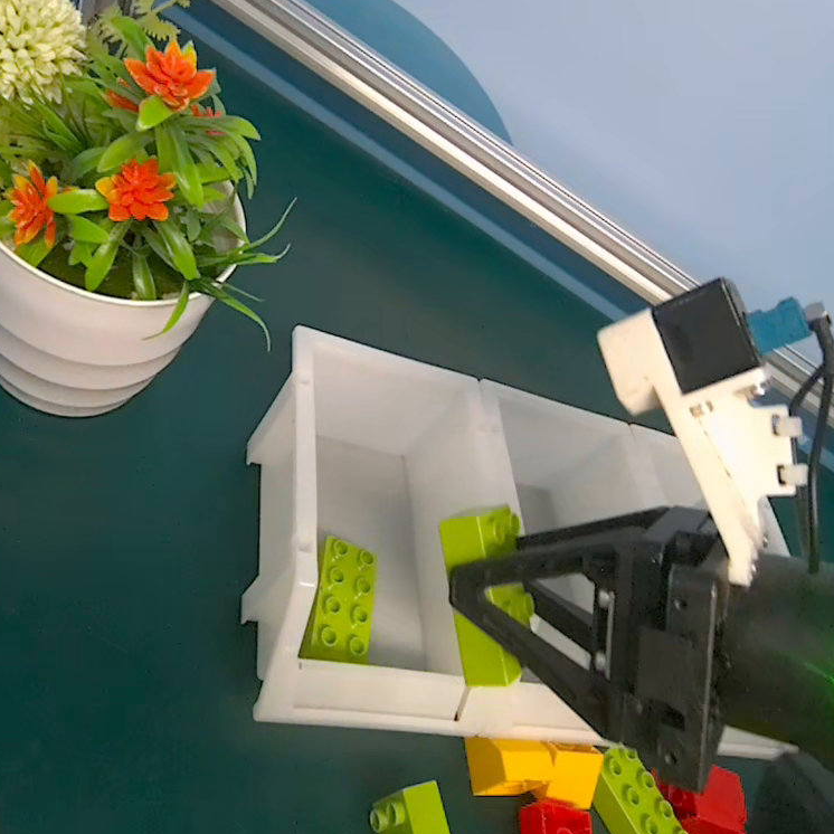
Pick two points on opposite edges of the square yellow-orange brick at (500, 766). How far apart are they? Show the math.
Real size ~ 4.2 cm
Endpoints: (468, 766), (552, 766)
Size in pixels = 552 - 468 = 84 px
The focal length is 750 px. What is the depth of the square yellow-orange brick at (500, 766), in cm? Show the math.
Distance = focal length * real size / size in pixels = 750 * 4.2 / 84 = 37.5 cm
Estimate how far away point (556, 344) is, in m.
0.642
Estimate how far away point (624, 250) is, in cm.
62.6
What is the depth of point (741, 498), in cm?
24.0
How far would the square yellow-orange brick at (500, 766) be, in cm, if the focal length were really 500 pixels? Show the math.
Distance = focal length * real size / size in pixels = 500 * 4.2 / 84 = 25.0 cm
